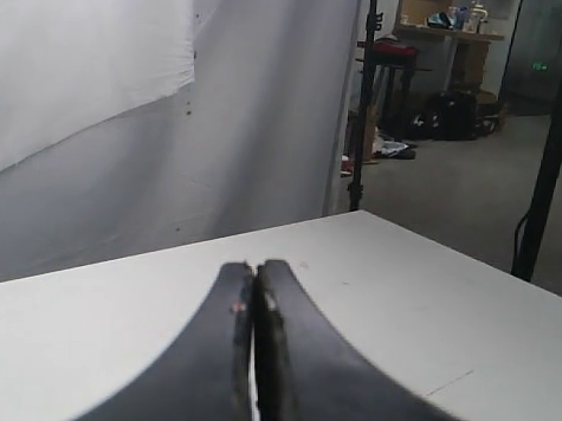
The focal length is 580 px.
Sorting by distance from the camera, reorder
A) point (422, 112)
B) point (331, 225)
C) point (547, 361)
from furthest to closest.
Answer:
1. point (422, 112)
2. point (331, 225)
3. point (547, 361)

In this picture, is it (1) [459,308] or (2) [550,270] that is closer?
(1) [459,308]

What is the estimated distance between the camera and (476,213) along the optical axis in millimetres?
3194

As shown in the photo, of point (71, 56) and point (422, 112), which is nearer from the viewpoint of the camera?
point (71, 56)

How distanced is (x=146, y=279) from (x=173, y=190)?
0.321 metres

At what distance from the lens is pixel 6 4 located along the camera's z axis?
729 millimetres

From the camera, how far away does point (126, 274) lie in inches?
27.68

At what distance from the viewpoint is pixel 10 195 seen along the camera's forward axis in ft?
2.692

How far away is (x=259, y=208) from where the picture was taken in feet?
3.721

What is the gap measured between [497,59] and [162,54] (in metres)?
4.242

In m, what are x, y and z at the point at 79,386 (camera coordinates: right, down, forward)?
(-0.178, 0.155, 0.522)

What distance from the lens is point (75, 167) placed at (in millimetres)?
869

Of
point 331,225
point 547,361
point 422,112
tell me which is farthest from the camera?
point 422,112

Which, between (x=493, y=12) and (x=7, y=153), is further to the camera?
(x=493, y=12)

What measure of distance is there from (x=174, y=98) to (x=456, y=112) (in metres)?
3.891

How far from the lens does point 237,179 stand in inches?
42.36

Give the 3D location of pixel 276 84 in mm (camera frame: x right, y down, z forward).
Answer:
(-9, -235, 1071)

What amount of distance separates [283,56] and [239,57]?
10.0 cm

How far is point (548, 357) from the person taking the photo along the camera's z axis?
66.3 centimetres

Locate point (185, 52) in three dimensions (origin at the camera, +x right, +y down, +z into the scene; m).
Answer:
(-0.155, -0.255, 0.921)

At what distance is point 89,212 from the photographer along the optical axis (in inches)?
35.80

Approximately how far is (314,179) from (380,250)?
371 millimetres

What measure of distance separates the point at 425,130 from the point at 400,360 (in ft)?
13.051
